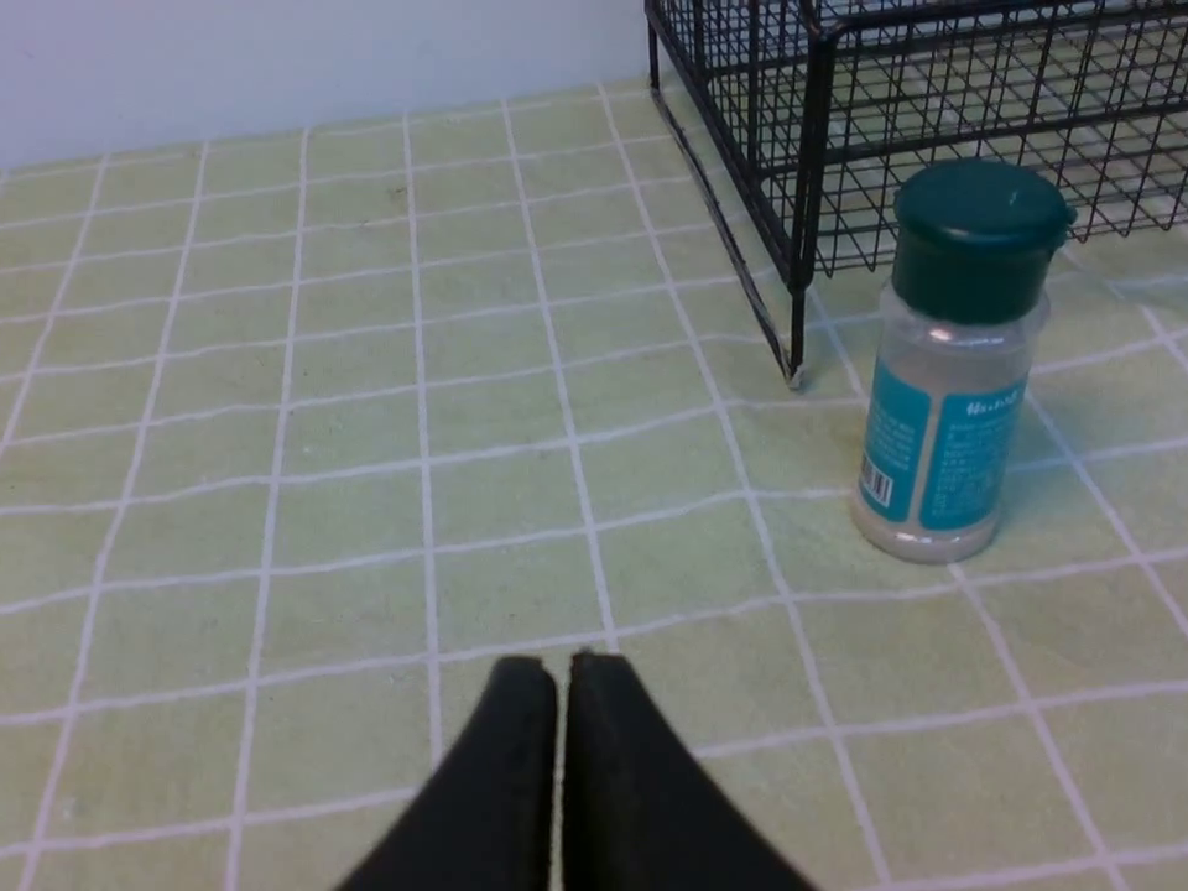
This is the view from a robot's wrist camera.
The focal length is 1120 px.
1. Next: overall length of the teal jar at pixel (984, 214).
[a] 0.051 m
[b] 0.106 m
[b]
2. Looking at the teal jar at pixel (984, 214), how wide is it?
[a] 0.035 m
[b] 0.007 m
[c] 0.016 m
[a]
